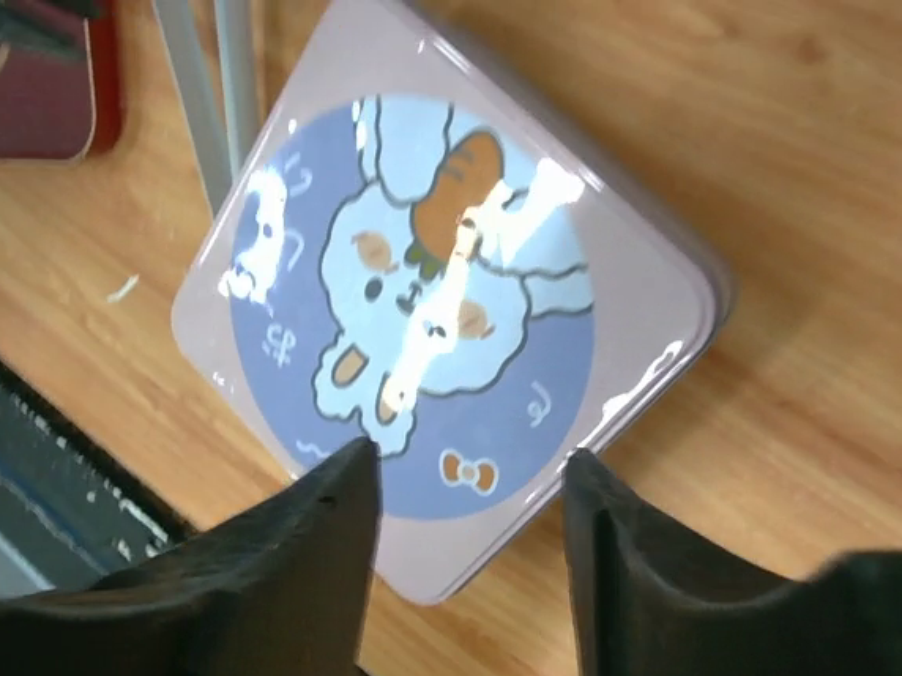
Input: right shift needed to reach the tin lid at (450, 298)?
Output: no
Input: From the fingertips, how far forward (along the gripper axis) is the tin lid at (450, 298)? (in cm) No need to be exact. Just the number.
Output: 10
